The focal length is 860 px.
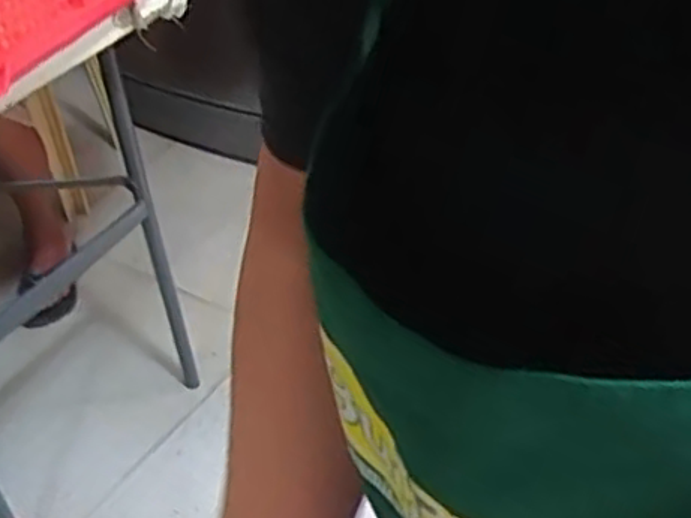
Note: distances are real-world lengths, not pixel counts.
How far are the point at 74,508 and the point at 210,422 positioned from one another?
0.851 ft

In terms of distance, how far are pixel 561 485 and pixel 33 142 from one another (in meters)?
1.633

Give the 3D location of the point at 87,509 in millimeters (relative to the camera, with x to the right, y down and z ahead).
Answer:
(-402, 391, 1295)

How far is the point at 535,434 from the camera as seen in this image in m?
0.160

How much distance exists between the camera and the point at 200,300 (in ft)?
5.131

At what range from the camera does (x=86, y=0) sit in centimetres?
89.8

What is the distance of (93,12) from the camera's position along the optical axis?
0.917 meters

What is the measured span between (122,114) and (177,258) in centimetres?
51.3

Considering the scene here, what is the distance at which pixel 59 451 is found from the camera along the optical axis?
1.372 metres

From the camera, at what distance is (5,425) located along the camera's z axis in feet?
4.601

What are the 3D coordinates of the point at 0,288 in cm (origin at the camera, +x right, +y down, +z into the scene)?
(-67.3, 5.9, 163.9)

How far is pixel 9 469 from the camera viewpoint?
1.337m

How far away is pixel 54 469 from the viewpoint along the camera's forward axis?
4.410ft

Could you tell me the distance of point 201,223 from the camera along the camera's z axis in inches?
66.22

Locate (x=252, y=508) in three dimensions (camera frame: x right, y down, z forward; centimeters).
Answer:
(-4.0, 10.6, 35.6)
